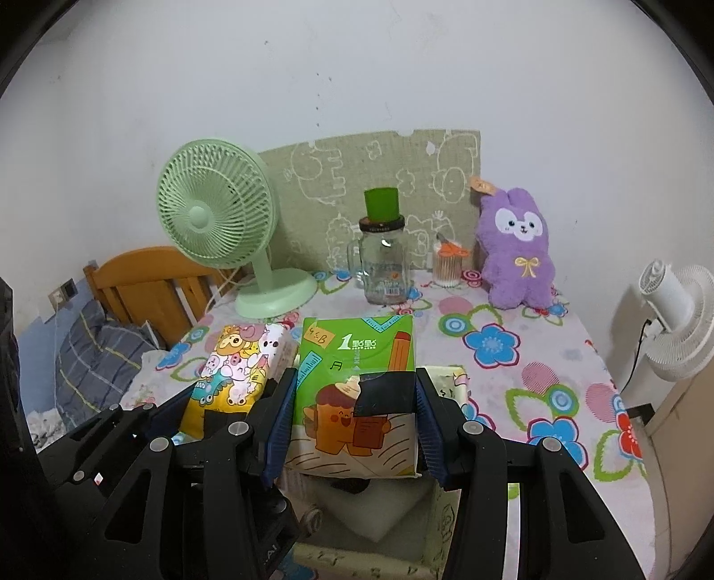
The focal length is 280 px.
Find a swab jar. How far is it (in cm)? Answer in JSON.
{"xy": [449, 267], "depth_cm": 46.8}
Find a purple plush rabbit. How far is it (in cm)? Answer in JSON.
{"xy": [518, 255], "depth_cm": 37.9}
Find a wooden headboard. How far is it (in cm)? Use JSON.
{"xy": [147, 290], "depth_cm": 75.1}
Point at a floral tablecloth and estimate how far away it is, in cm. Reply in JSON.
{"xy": [535, 370], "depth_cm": 29.0}
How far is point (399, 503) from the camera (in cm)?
17.2
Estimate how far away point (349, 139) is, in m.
0.46
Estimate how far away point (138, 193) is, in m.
0.58
